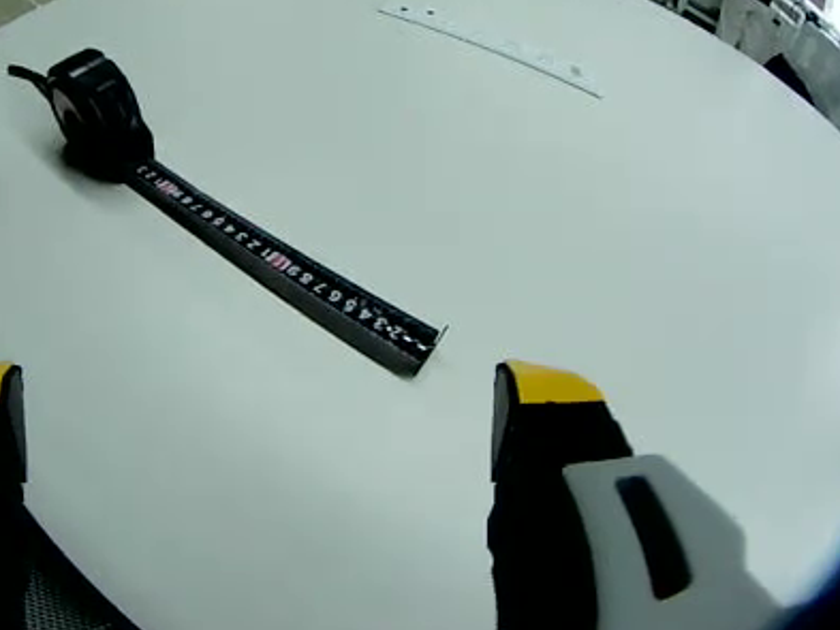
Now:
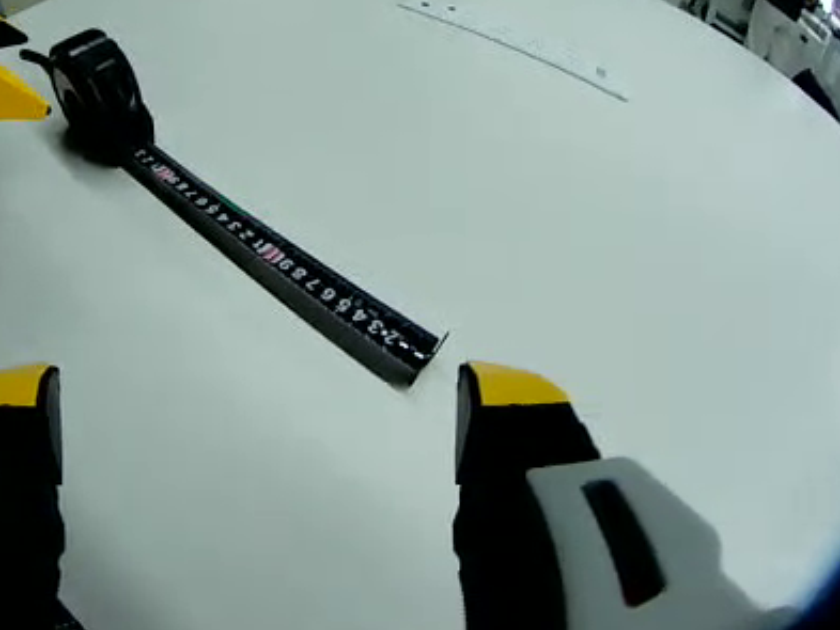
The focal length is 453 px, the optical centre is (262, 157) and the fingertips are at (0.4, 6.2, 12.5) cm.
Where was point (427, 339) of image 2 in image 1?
[429, 332]
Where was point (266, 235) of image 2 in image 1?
[272, 245]
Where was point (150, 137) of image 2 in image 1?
[151, 153]
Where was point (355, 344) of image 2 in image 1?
[364, 341]
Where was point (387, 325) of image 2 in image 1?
[391, 322]
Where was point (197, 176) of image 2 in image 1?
[200, 189]
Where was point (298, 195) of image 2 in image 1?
[293, 201]
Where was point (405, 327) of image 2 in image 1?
[407, 323]
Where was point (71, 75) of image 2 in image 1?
[72, 96]
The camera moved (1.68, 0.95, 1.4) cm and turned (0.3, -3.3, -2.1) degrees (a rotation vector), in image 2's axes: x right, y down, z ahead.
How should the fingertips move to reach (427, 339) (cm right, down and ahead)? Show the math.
In image 1: (429, 332)
Lens distortion: large, but it mostly cancels out here
Corrected for the turn = (429, 332) rotated by (-0.3, 3.3, 2.1) degrees = (453, 345)
Parallax in x = 453 - 427 = 26 px
Pixels from centre = 453 - 262 = 191 px
Depth = (focal length * move right - pixels from centre * move ahead) / parallax = (453 * 1.68 - 191 * 1.4) / 26 = (761.04 - 267.4) / 26 = 493.64 / 26 = 19.0 cm
Right of the camera ≈ 7.8 cm
Down from the camera ≈ 8.5 cm
From the fingertips = (right, down, depth) - fingertips = (7.8, 8.5, 19.0) - (0.4, 6.2, 12.5) = (7.4, 2.3, 6.5) cm
Between the fingers? no
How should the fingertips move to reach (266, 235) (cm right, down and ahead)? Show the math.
In image 1: (272, 245)
Lens distortion: small
Corrected for the turn = (272, 245) rotated by (-0.3, 3.3, 2.1) degrees = (295, 248)
Parallax in x = 295 - 266 = 29 px
Pixels from centre = 295 - 262 = 33 px
Depth = (focal length * move right - pixels from centre * move ahead) / parallax = (453 * 1.68 - 33 * 1.4) / 29 = (761.04 - 46.2) / 29 = 714.84 / 29 = 24.6 cm
Right of the camera = (x - centre x) * depth / focal length = (266 - 262) * 24.6 / 453 = 0.2 cm
Down from the camera = (y - centre y) * depth / focal length = (235 - 157) * 24.6 / 453 = 4.2 cm
From the fingertips = (right, down, depth) - fingertips = (0.2, 4.2, 24.6) - (0.4, 6.2, 12.5) = (-0.2, -2.0, 12.1) cm
Between the fingers? no
